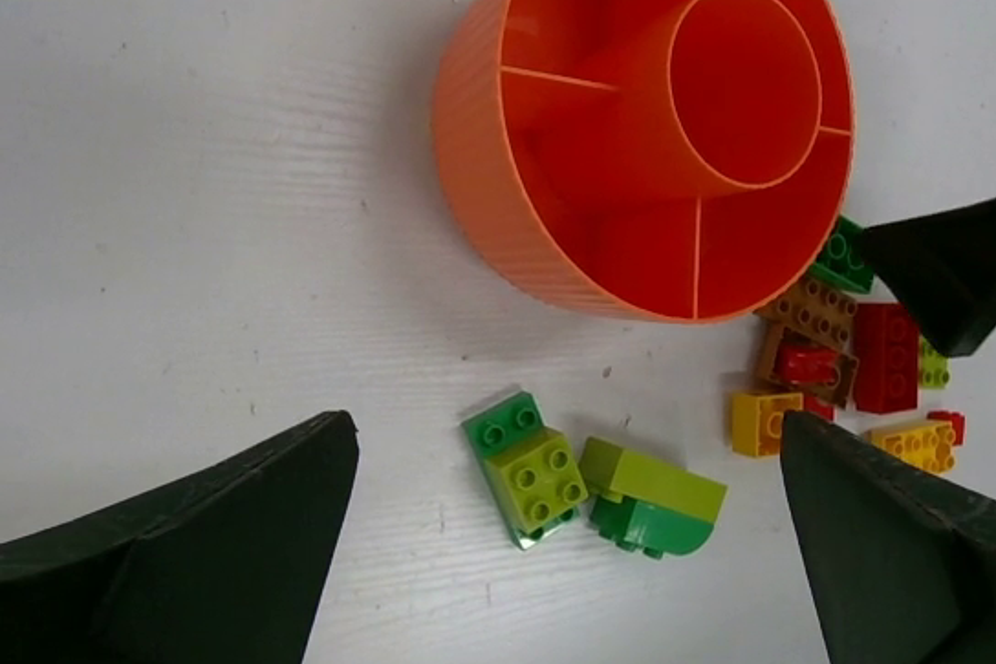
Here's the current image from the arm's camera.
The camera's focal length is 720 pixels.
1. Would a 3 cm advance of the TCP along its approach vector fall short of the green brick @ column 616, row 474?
Yes
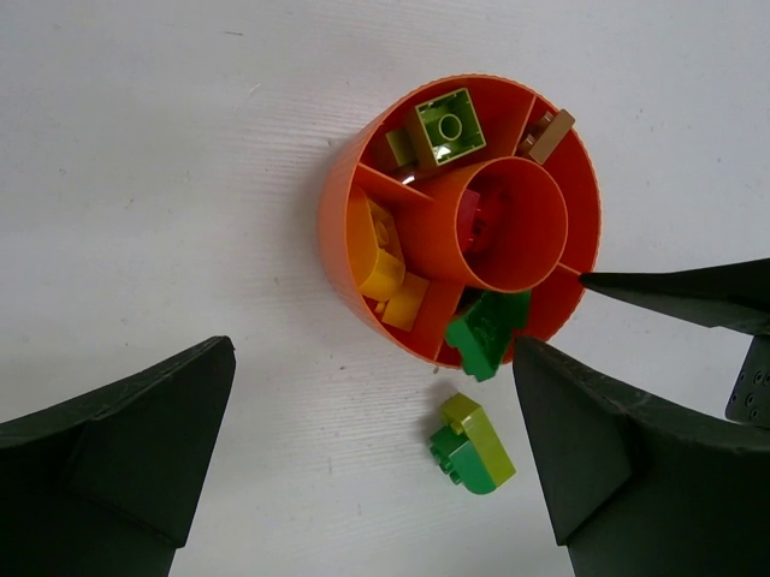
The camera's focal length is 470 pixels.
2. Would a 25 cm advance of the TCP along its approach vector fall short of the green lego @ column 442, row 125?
No
